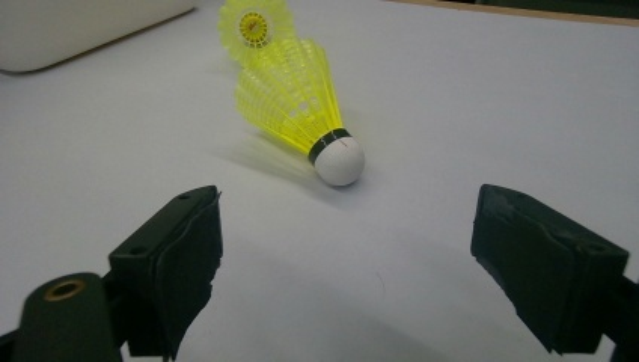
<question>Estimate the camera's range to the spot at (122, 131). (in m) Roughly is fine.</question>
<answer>About 0.23 metres.</answer>
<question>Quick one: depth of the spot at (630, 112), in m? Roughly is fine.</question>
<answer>Roughly 0.22 metres.</answer>
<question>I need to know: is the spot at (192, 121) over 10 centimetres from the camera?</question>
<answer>yes</answer>
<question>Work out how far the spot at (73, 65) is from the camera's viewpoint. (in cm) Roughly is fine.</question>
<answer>32 centimetres or so.</answer>
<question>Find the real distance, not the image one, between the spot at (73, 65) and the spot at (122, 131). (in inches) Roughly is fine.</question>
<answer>About 6 inches, straight-line.</answer>
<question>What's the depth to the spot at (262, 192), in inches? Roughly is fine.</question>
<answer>Estimated at 7 inches.</answer>
